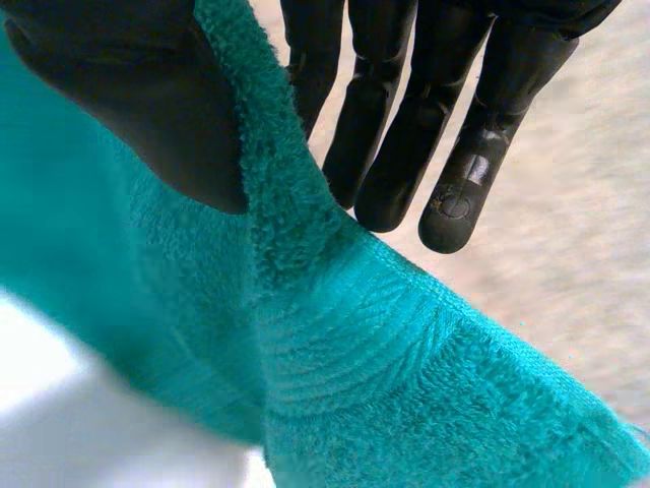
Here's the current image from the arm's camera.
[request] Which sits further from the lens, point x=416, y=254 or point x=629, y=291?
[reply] point x=416, y=254
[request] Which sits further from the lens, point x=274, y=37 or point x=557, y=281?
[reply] point x=274, y=37
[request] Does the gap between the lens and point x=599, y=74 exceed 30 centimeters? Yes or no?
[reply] yes
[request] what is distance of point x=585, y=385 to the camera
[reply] around 59.9 centimeters
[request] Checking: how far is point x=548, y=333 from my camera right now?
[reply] around 61.2 centimeters
